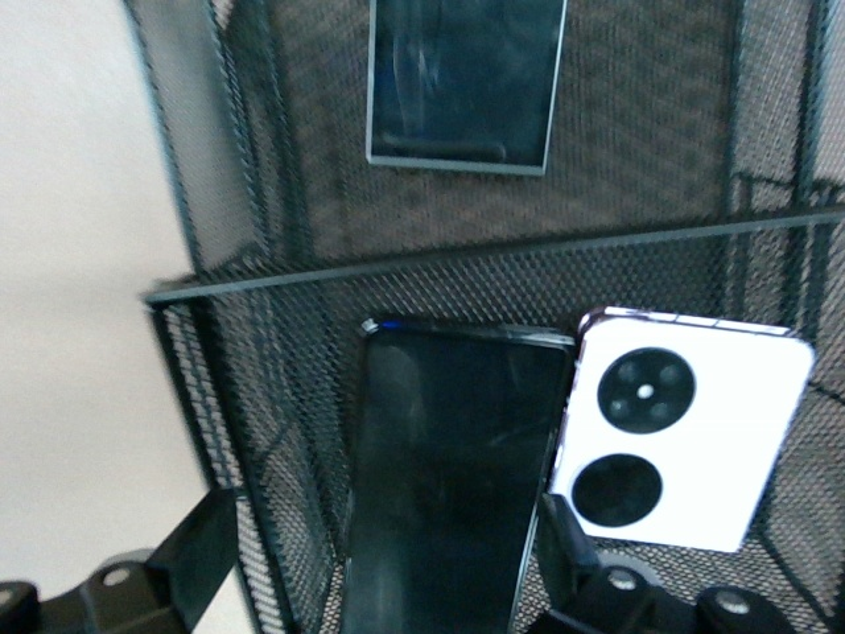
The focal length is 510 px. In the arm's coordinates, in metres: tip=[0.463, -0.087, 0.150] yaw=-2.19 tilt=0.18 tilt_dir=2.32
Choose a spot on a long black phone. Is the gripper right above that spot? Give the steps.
Long black phone: pixel (456, 429)
Spot straight below the gripper: (399, 452)
Offset right in the image: about 0.022 m
Offset up in the image: about 0.011 m
Image right, in the arm's axes = (cos(yaw), sin(yaw)) = (cos(-2.19), sin(-2.19)) = (-0.580, -0.814)
Image up, in the arm's axes = (-sin(yaw), cos(yaw)) = (0.814, -0.580)
Move = offset right * image right + offset up * image up = 0.022 * (-0.580, -0.814) + 0.011 * (0.814, -0.580) = (-0.004, -0.024) m
New position = tip + move = (0.463, -0.087) + (-0.004, -0.024) = (0.459, -0.111) m
Distance to move = sqrt((-0.004)^2 + (-0.024)^2) = 0.024 m
Lined up (within 0.02 m)? 0.024 >= 0.02, so no
